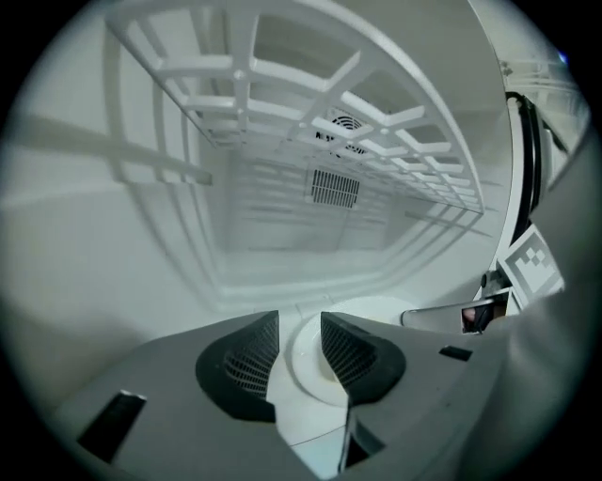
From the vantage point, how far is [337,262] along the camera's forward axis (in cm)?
26.4

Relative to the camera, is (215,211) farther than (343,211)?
No

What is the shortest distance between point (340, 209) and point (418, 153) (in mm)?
162

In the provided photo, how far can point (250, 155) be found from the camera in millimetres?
152

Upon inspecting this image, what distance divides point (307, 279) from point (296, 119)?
23.0 cm

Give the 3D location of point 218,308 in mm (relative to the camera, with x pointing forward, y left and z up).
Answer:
(160, 108, -89)

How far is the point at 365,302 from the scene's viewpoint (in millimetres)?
229

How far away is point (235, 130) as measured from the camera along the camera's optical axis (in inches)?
3.06

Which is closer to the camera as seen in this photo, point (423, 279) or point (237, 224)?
point (237, 224)

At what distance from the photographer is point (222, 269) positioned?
0.616 ft

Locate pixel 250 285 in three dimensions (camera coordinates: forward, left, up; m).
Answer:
(0.213, 0.080, -0.071)

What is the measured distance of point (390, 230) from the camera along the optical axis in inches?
11.07

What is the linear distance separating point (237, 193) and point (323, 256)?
16.9 cm

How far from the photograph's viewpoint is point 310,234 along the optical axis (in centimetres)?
22.5

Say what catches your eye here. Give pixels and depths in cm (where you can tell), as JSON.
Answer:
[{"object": "vent", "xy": [331, 187], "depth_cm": 20.7}, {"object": "white fridge floor", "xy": [283, 292], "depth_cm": 22.0}, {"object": "white wire shelf", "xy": [310, 114]}]

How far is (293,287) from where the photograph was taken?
23.3 centimetres

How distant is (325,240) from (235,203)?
0.498 ft

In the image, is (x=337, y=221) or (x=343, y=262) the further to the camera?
(x=343, y=262)
